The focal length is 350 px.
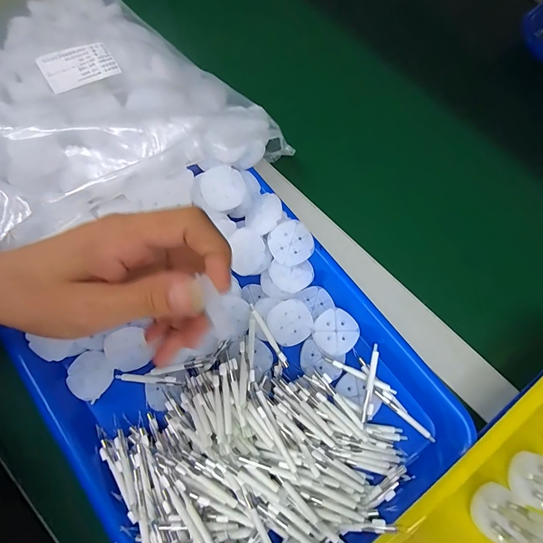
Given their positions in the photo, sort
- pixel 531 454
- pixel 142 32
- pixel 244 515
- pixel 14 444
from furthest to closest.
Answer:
1. pixel 142 32
2. pixel 14 444
3. pixel 531 454
4. pixel 244 515

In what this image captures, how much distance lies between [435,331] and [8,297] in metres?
0.312

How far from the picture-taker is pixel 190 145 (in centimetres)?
25.3

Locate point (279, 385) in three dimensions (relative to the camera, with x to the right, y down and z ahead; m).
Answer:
(0.006, 0.089, 0.271)

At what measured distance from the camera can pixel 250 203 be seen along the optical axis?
305mm

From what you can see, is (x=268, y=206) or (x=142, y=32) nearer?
(x=268, y=206)

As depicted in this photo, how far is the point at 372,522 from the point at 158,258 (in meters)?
0.224

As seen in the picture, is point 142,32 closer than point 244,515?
No

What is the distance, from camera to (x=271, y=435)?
24.6 cm

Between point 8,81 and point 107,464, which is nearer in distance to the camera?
point 107,464

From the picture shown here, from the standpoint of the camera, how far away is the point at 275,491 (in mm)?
233

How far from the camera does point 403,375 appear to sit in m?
0.291

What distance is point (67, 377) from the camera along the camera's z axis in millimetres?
280

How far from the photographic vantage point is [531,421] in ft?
0.934

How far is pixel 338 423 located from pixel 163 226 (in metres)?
0.196

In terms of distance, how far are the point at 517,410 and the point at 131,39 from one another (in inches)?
18.89

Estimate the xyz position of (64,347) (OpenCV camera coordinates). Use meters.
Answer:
(-0.167, 0.061, 0.282)

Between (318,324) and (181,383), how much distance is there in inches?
4.63

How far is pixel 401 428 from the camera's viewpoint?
0.901 ft

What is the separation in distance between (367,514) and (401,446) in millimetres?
54

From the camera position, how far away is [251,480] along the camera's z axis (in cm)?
23.6

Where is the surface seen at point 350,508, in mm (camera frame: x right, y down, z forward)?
(56, 167, 245)

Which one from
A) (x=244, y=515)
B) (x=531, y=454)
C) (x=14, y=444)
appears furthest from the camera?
(x=14, y=444)
